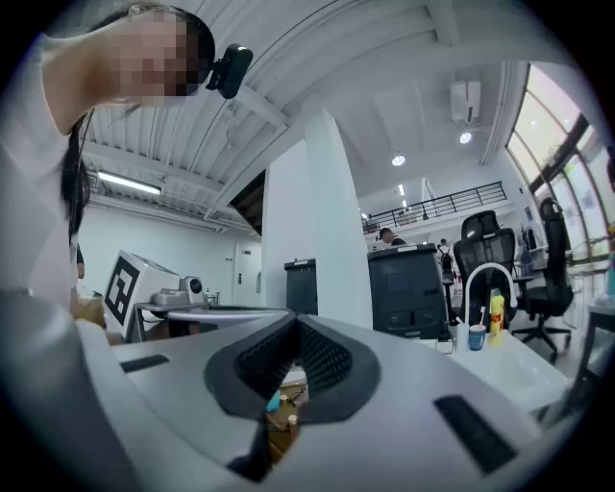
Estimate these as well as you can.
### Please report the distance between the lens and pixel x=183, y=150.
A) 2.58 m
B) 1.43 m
B

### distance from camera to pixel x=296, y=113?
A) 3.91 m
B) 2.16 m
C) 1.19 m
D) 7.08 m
C

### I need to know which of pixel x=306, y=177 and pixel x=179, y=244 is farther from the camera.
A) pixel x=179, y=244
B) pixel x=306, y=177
A

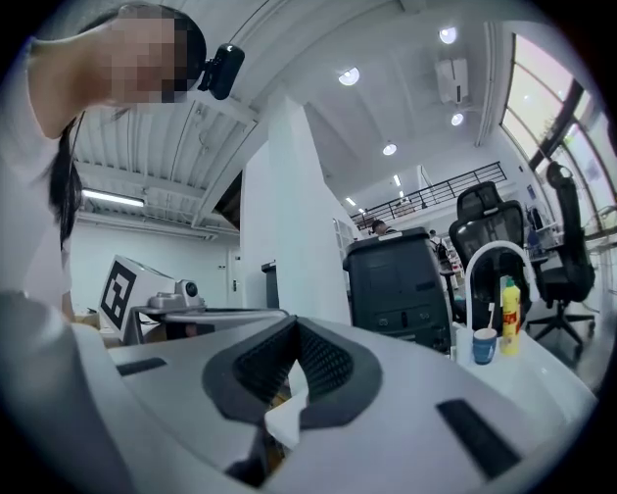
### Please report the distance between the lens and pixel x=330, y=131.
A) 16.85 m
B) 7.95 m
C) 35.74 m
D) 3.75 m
D

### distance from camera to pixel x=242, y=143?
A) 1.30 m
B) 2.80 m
A

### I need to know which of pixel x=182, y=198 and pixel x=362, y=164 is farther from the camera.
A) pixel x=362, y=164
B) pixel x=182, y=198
A

